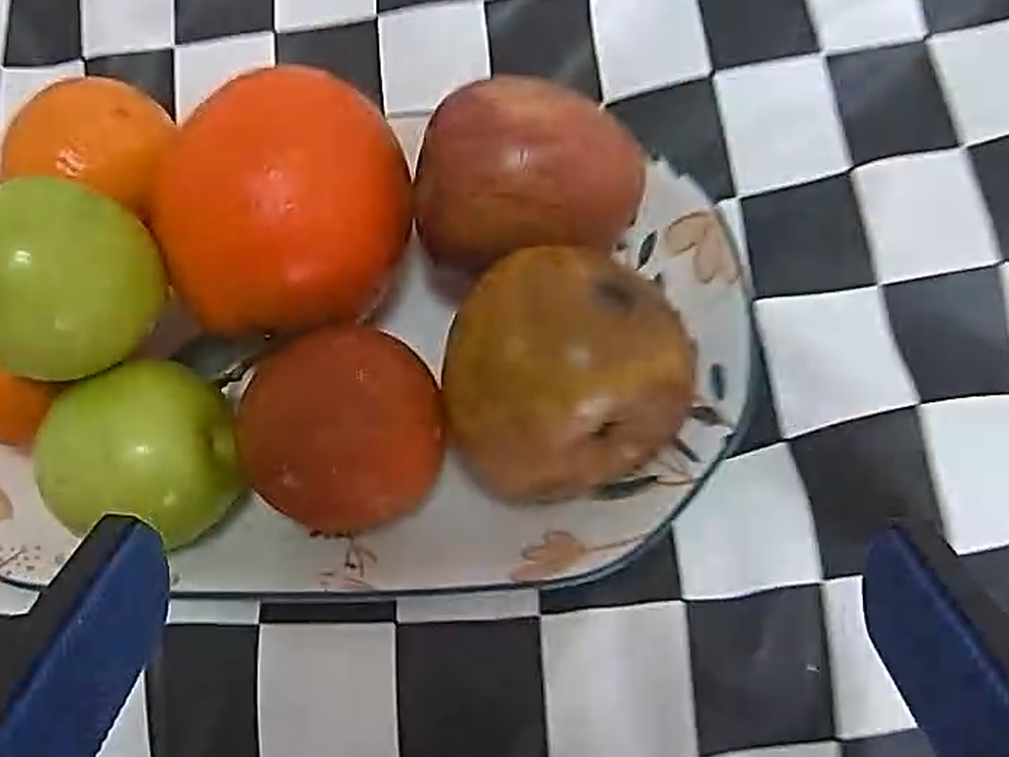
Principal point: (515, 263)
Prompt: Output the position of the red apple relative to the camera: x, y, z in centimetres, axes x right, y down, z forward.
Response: (0.3, -2.9, 24.2)

